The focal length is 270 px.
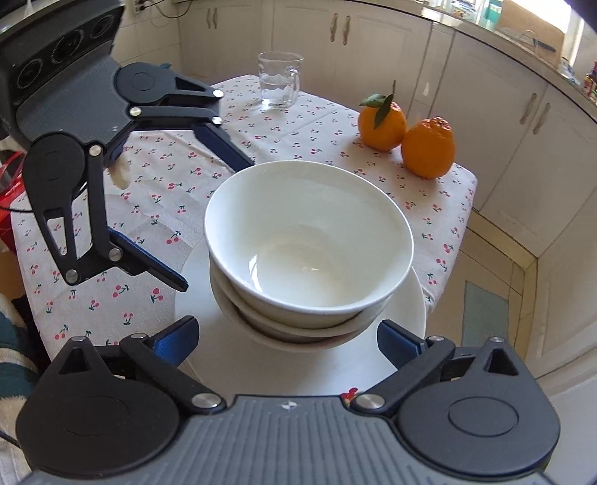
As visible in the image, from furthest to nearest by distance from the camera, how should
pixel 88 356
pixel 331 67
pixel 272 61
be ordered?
pixel 331 67, pixel 272 61, pixel 88 356

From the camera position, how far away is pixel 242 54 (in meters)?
1.24

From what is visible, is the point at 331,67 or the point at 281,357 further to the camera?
the point at 331,67

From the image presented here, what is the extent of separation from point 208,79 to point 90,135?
6.018ft

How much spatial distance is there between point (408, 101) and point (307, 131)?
0.81 metres

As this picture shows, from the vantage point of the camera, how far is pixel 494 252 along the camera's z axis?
1.01 metres

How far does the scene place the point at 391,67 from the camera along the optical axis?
0.86 metres

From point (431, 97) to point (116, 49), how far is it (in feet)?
5.79

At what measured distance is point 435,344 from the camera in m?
0.08

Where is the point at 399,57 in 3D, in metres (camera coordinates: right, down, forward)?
(0.429, -0.771, 0.808)

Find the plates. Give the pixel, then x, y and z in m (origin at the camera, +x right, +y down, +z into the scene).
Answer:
[231, 358], at (-0.040, 0.072, 0.184)

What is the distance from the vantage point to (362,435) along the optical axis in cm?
4.5

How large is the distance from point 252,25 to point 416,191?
1.37m

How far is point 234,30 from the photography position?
1.13m

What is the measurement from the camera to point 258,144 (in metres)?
0.38

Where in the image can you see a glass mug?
(279,80)

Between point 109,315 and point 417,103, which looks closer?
point 109,315

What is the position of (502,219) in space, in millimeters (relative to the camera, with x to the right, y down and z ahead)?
(927, -161, 934)

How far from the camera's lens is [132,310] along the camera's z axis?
0.713 ft
